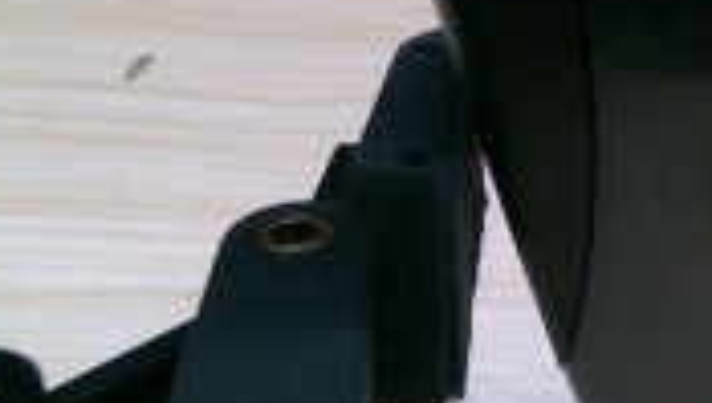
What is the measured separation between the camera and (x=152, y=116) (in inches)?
12.06

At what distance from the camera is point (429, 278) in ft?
0.267

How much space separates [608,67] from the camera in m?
0.071

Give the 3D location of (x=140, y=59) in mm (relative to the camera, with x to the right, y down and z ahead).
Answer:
(-73, -50, 323)

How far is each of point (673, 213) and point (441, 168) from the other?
0.074ft

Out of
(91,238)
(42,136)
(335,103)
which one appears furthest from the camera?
(335,103)

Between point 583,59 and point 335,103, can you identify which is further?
point 335,103

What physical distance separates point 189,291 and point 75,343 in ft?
0.101

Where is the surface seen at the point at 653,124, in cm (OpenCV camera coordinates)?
(2.6, -0.7, 7.4)

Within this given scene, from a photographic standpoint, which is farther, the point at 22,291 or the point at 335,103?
the point at 335,103

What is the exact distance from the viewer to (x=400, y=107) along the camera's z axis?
0.089 meters

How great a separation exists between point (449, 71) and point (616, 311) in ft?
0.103

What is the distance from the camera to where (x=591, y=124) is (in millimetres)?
75

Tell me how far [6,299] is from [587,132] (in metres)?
0.215

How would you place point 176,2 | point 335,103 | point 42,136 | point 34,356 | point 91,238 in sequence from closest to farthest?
point 34,356, point 91,238, point 42,136, point 335,103, point 176,2

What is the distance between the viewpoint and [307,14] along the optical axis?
1.147 feet

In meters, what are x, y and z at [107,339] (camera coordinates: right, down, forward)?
(-0.062, 0.035, 0.254)

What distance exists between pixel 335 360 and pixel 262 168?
9.28 inches

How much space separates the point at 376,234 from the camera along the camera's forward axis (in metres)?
0.080

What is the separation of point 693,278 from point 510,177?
0.069ft

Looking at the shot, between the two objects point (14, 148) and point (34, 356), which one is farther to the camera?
point (14, 148)

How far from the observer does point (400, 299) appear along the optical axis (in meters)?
0.083

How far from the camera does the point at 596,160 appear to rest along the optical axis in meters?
0.077
